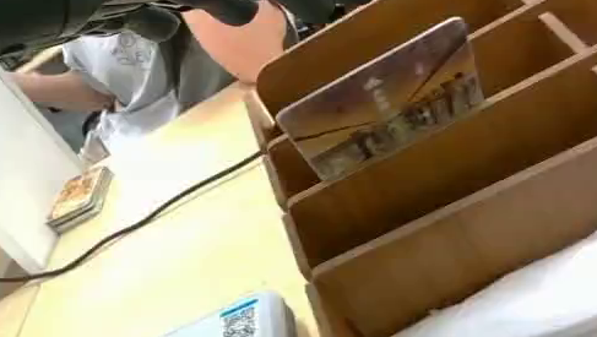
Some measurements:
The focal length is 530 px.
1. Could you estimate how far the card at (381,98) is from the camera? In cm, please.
15.6 cm
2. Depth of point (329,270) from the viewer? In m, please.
0.162 m
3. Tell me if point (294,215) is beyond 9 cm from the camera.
Yes
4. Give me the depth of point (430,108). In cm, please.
16.4 cm
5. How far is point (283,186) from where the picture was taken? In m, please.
0.192 m
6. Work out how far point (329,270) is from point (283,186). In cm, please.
4.1 cm
